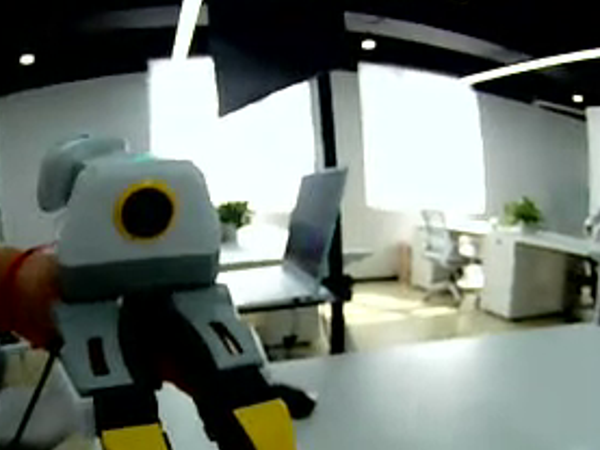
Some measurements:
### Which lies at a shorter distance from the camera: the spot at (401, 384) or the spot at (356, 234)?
spot at (401, 384)

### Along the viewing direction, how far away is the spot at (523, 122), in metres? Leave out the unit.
5.54

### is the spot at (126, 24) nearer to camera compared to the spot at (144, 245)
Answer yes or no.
No

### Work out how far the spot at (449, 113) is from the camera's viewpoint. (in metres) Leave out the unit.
5.23

